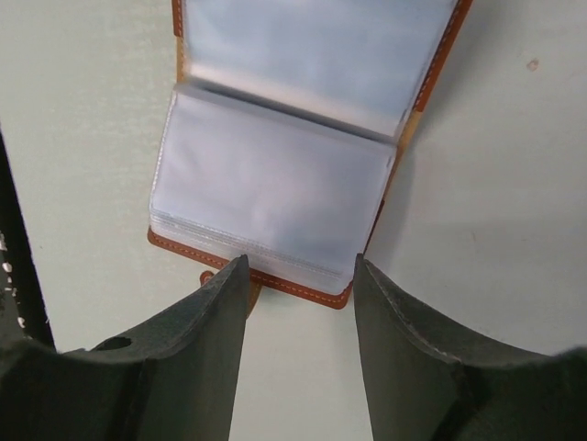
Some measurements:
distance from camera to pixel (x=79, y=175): 200 mm
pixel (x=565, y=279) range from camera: 175 mm
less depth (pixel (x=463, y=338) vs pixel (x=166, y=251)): pixel (x=463, y=338)
